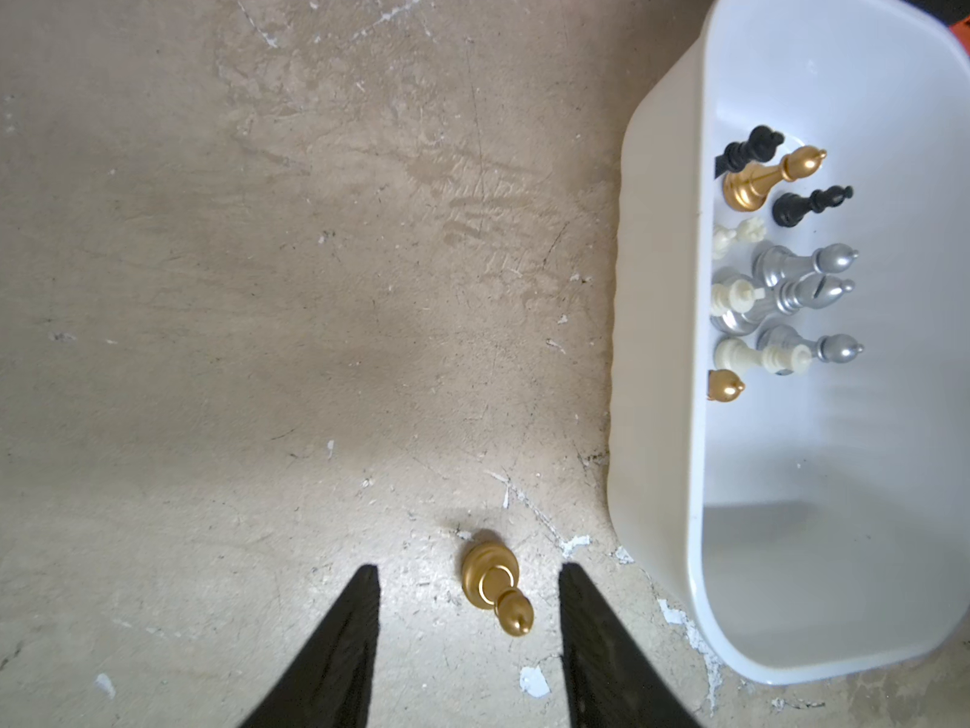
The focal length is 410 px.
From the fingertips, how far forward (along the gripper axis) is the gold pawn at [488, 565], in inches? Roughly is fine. 2 in
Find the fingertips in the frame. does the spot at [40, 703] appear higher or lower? lower
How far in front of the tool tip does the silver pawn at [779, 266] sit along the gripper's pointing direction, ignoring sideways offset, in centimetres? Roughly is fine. 15 cm
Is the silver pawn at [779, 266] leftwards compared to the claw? no
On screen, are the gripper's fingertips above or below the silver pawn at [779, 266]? below
